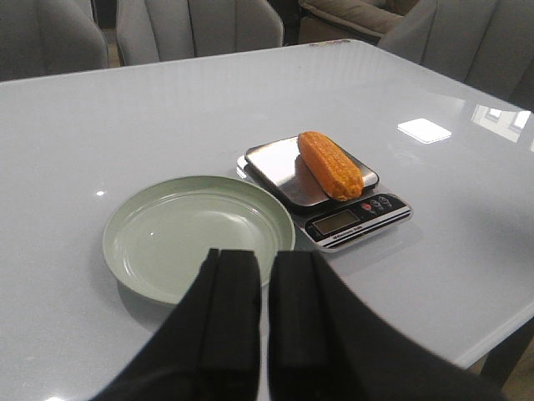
The span of the corn from edge to edge is 4.5 cm.
